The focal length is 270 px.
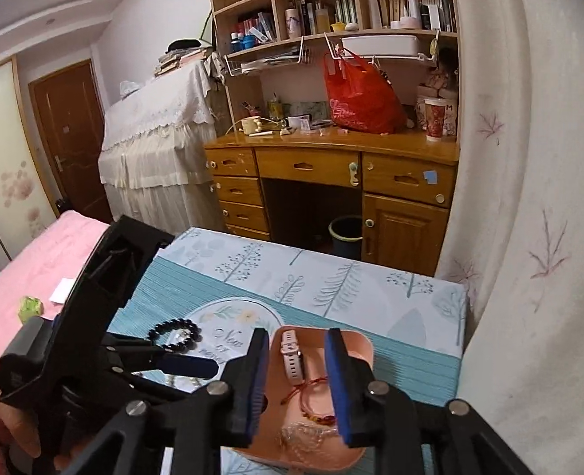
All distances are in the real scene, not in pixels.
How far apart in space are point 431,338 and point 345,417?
336mm

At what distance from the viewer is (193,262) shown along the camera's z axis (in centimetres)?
57.0

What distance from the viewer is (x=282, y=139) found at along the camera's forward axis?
3.663 ft

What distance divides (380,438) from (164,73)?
2.071 m

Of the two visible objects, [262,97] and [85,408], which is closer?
[85,408]

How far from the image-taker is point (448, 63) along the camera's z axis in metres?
0.854

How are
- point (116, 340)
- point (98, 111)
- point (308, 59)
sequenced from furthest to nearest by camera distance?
1. point (98, 111)
2. point (308, 59)
3. point (116, 340)

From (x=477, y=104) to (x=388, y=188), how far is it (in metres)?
0.557

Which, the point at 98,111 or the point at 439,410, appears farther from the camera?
the point at 98,111

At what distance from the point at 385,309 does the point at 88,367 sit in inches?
15.42

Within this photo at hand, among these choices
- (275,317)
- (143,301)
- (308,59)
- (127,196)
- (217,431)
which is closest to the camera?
(217,431)

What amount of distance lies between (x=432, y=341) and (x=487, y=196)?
31.4 centimetres

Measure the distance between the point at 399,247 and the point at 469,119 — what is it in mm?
683

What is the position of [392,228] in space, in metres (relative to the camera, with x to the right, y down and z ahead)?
(0.389, -0.041, 1.002)

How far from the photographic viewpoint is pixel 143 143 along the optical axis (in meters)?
1.540

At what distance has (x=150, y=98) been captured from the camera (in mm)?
1513

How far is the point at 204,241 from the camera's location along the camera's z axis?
0.639 metres

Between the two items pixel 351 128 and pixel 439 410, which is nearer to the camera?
pixel 439 410

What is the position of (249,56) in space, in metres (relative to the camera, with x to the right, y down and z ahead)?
(-0.224, -0.964, 1.198)

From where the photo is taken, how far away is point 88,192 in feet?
8.945

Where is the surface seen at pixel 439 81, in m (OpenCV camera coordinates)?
(0.646, -0.713, 0.936)

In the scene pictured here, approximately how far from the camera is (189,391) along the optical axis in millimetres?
312

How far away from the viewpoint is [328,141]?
3.254ft
